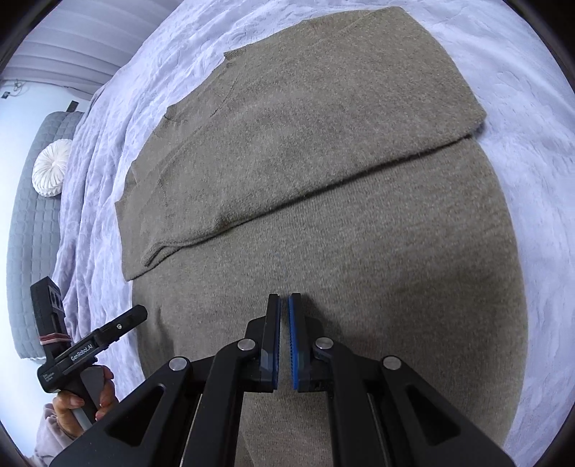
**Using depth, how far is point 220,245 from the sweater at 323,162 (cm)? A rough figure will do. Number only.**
10

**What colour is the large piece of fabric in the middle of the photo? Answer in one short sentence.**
The fabric is a greyish brown.

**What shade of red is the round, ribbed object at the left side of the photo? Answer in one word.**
White

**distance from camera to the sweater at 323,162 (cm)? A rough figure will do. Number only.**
13

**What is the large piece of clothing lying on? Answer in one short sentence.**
It is lying on a wrinkled, pale bedsheet or similar cloth.

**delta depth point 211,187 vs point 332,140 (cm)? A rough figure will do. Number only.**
5

